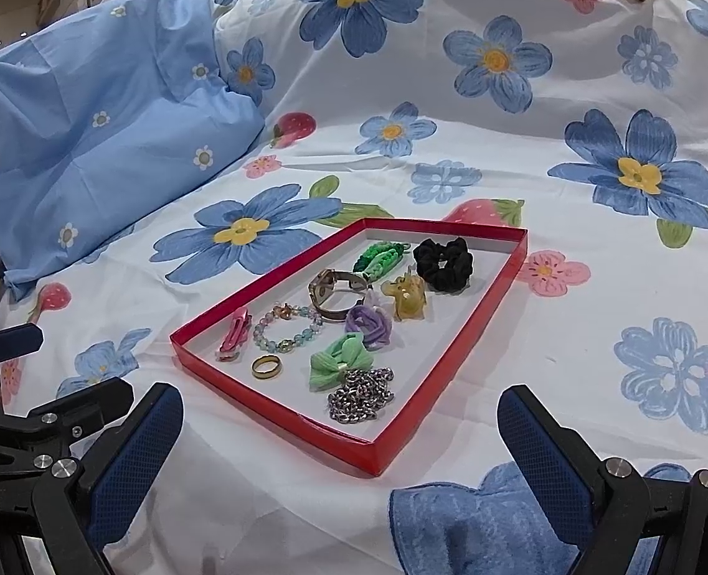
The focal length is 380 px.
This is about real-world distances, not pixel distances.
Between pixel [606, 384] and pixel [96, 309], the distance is 53.0cm.
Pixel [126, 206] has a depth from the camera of 60.8cm.
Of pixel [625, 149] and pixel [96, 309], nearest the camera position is pixel [96, 309].
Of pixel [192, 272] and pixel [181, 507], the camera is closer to pixel [181, 507].
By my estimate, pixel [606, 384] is 21.1cm from the camera.
